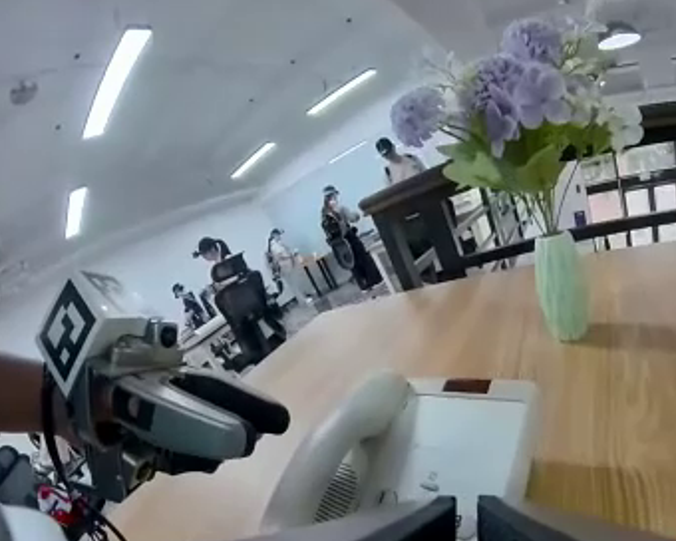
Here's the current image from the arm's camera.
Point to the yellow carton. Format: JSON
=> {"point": null}
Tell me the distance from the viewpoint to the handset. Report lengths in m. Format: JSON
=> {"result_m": 0.196}
